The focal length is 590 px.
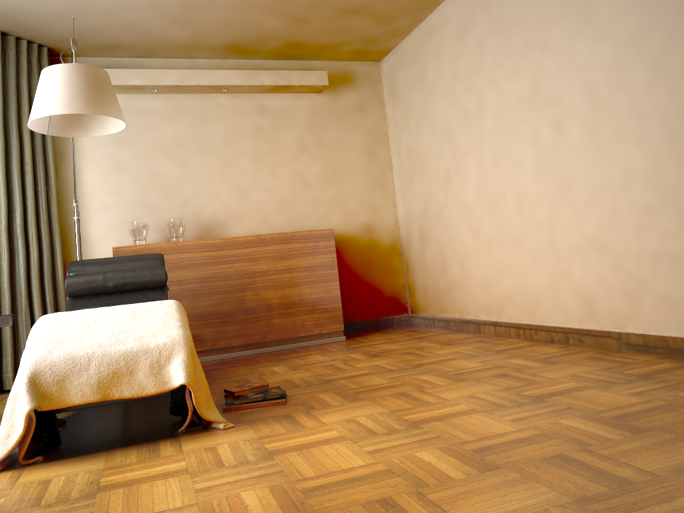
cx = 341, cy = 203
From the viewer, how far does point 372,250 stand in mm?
5324

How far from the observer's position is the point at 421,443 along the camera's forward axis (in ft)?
6.07

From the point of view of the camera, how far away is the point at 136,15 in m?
4.13

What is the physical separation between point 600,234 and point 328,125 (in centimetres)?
283

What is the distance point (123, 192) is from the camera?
471 centimetres

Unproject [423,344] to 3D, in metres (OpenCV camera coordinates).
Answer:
(0.55, 0.96, 4.02)

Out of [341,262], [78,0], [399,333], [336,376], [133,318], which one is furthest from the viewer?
[341,262]

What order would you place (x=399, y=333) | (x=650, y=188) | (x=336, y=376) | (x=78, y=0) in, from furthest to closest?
(x=399, y=333), (x=78, y=0), (x=336, y=376), (x=650, y=188)

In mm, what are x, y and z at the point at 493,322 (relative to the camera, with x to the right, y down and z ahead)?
(1052, 827, 4083)

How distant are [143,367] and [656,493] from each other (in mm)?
1711

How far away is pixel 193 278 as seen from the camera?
436cm

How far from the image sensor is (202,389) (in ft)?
7.59

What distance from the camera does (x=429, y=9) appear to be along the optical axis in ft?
14.9

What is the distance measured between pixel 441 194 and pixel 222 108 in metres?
2.00

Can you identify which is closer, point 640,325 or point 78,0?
point 640,325

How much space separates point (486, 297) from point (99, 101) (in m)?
2.81

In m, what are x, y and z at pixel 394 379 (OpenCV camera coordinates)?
(0.26, 0.87, 2.93)

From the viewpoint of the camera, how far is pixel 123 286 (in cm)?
350

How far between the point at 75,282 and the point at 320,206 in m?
2.30

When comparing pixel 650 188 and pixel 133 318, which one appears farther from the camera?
pixel 650 188

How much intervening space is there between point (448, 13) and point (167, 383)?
11.0ft

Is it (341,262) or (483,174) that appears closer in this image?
(483,174)

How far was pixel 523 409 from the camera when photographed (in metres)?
2.12
